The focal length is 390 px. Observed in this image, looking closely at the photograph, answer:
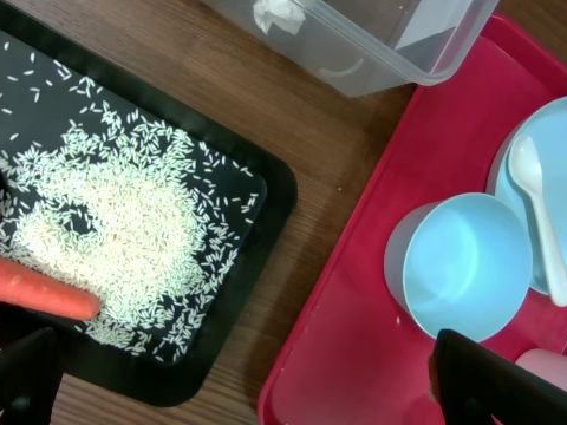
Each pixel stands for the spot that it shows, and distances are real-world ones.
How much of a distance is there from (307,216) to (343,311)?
3.43 inches

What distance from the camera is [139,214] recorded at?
0.887 ft

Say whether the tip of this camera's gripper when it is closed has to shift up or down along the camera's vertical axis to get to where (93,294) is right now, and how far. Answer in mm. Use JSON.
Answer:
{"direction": "down", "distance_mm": 24}

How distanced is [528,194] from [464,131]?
0.081 m

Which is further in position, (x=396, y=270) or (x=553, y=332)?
(x=553, y=332)

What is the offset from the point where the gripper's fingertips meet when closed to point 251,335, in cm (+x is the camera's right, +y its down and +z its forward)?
(-1.7, 6.5, 21.3)

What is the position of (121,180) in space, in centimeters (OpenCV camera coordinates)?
(-11.6, -2.3, 26.5)

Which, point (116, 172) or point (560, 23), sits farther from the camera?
point (560, 23)

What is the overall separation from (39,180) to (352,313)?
264mm

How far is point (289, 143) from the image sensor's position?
30.6cm

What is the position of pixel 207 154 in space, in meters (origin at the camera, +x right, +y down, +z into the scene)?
(-0.057, -0.044, 0.283)

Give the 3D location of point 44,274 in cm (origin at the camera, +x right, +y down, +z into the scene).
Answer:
(-16.7, 4.3, 25.2)

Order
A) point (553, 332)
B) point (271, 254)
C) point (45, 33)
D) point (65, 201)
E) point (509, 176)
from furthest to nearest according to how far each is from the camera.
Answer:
point (553, 332)
point (509, 176)
point (271, 254)
point (65, 201)
point (45, 33)

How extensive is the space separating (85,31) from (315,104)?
0.579ft

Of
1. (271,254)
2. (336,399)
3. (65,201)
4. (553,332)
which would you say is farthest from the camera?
(553,332)

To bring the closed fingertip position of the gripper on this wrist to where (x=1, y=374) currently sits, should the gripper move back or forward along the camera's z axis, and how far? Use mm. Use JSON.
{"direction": "back", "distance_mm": 26}

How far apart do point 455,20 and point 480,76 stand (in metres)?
0.131

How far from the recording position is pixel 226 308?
0.956ft

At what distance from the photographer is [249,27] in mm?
280

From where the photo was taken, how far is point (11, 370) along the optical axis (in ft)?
0.232

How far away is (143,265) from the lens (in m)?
0.274

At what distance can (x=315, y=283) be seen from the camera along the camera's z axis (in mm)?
311

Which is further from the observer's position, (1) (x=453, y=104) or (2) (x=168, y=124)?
(1) (x=453, y=104)

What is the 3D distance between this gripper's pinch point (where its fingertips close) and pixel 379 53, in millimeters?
183

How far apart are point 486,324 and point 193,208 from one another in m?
0.254

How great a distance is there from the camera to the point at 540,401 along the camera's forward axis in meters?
0.065

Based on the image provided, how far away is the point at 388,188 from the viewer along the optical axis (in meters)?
0.334
